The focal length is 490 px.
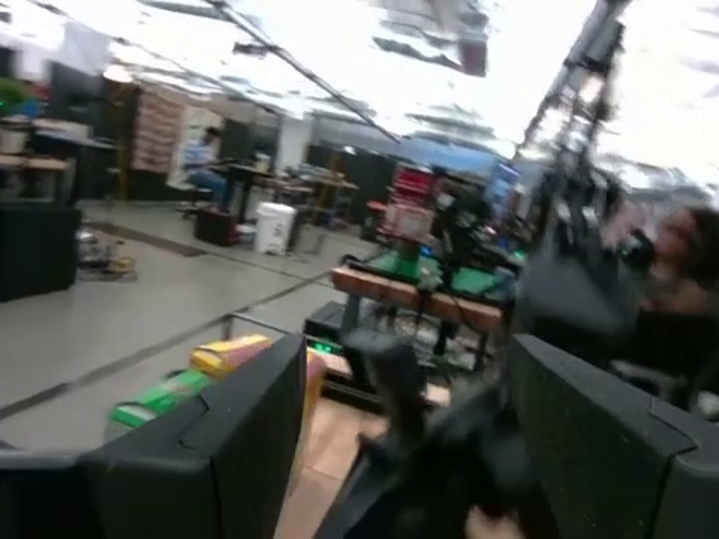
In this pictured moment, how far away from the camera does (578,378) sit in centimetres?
8.2

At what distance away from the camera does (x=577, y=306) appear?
26.0 centimetres

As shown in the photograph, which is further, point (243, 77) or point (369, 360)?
point (243, 77)

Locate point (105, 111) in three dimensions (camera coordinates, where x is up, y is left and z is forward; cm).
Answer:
(138.0, 221.7, 426.8)

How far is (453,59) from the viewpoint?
501.5 cm

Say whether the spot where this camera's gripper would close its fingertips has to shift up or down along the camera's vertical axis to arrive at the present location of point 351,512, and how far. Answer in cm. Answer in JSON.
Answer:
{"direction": "down", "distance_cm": 11.4}

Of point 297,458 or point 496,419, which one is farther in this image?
point 297,458

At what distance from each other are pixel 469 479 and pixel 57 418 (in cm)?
219.0

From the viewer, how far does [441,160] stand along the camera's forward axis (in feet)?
17.316

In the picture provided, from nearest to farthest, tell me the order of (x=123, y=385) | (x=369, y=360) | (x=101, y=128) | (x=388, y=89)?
(x=369, y=360) → (x=123, y=385) → (x=101, y=128) → (x=388, y=89)

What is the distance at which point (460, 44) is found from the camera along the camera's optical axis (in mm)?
4831

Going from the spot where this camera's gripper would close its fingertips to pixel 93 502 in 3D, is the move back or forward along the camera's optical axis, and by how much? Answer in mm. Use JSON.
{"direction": "back", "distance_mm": 73}

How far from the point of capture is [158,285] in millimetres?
3982

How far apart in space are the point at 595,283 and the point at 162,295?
12.489 ft

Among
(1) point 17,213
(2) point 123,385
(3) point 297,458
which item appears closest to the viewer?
(3) point 297,458

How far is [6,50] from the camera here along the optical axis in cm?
386.3

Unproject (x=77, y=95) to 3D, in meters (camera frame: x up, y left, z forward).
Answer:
(1.444, 2.336, 4.044)

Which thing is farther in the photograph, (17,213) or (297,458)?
(17,213)

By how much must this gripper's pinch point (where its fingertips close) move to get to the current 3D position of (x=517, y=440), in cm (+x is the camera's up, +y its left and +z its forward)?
(-7.9, -7.9, 16.8)

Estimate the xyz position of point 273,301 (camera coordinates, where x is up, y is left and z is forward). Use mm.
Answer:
(-275, 727, 4139)

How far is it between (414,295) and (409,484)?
5.031 ft

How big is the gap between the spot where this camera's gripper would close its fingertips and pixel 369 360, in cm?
15.7

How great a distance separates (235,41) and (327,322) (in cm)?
426.6

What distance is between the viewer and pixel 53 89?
3858 mm

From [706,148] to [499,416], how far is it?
5037mm

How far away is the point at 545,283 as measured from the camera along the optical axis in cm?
27.6

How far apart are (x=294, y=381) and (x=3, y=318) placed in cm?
334.8
